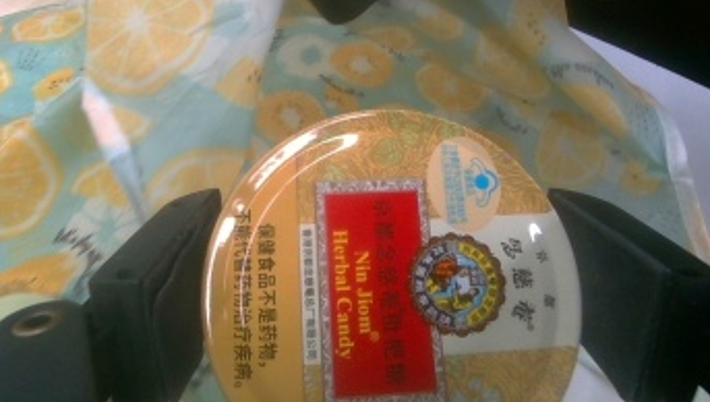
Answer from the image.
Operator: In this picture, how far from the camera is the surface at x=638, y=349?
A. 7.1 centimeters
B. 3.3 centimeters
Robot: A
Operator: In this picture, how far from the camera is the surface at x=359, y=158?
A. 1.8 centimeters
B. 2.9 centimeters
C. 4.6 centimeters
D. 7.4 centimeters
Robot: D
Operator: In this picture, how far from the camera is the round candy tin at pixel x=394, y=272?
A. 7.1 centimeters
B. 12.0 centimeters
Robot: A
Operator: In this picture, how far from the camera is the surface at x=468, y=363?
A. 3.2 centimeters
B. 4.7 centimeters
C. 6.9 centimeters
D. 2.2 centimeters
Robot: C
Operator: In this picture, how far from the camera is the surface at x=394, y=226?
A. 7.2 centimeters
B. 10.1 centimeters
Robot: A
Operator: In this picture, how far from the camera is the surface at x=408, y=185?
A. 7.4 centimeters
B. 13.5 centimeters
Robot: A
